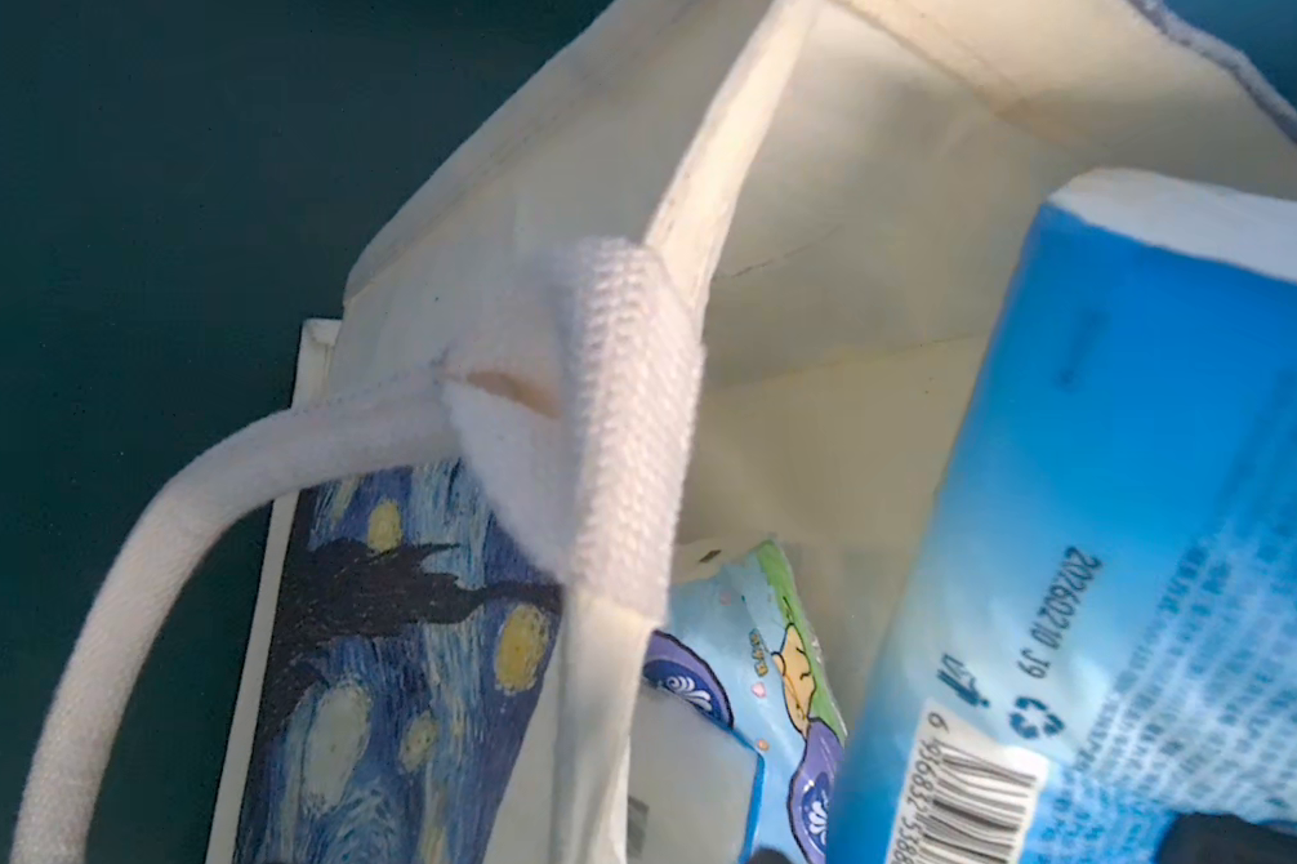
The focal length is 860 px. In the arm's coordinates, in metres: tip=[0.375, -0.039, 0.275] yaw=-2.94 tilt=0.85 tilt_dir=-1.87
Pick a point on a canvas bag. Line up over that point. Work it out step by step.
Canvas bag: pixel (677, 298)
Spot straight below the gripper: (186, 685)
Gap right in the image ≈ 0.011 m
Gap up in the image ≈ 0.057 m
Image right, in the arm's axes = (cos(yaw), sin(yaw)) = (cos(-2.94), sin(-2.94)) = (-0.980, -0.200)
Image up, in the arm's axes = (-sin(yaw), cos(yaw)) = (0.200, -0.980)
Move = gap right × image right + gap up × image up = 0.011 × (-0.980, -0.200) + 0.057 × (0.200, -0.980) = (0.001, -0.058) m
Goal = tip + move = (0.375, -0.039) + (0.001, -0.058) = (0.376, -0.097) m
Distance to move = √(0.001² + (-0.058)²) = 0.058 m
Lined up before moving (within 0.02 m)? 0.058 ≥ 0.02, so no
